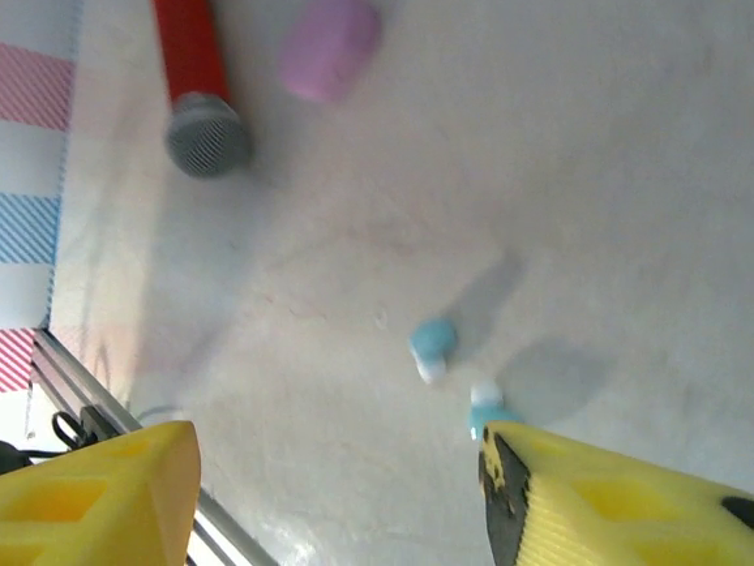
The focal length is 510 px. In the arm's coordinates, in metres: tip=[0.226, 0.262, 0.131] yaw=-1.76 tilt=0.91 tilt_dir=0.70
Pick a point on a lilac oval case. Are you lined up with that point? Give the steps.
Lilac oval case: at (330, 43)
Spot straight below the gripper: (590, 367)
Error right in the image: about -0.104 m
Error up in the image: about 0.148 m
Image right, in the arm's axes = (cos(yaw), sin(yaw)) = (cos(-1.76), sin(-1.76)) = (-0.188, -0.982)
Image up, in the arm's axes = (-sin(yaw), cos(yaw)) = (0.982, -0.188)
Move = error right * image right + error up * image up = -0.104 * (-0.188, -0.982) + 0.148 * (0.982, -0.188) = (0.165, 0.074) m
Goal = tip + move = (0.226, 0.262) + (0.165, 0.074) = (0.391, 0.336) m
Distance to move = sqrt(0.165^2 + 0.074^2) = 0.181 m
Lined up (within 0.02 m)? 0.181 >= 0.02, so no
